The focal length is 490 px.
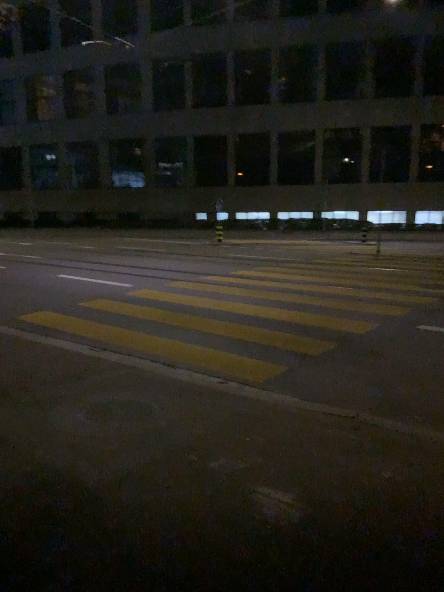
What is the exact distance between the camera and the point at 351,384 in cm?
447

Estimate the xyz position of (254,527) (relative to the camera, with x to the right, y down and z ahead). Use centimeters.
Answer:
(16, 114, 237)

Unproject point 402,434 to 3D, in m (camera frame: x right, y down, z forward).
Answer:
(1.22, 0.98, 3.32)

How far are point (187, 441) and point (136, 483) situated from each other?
1.92 ft

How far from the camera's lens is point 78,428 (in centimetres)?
357

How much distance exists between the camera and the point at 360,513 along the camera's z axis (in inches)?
96.5

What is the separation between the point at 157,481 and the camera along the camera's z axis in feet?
9.25

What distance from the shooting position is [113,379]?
4.72 metres

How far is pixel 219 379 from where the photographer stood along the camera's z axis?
4758 mm

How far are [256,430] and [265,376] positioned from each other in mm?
1314

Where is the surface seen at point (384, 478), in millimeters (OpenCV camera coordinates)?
(912, 1060, 2764)

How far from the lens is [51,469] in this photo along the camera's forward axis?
2965 mm

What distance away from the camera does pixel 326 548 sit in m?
2.20

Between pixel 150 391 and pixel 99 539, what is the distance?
83.4 inches

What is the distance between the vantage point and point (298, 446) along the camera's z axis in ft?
10.5

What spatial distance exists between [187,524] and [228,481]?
453 mm
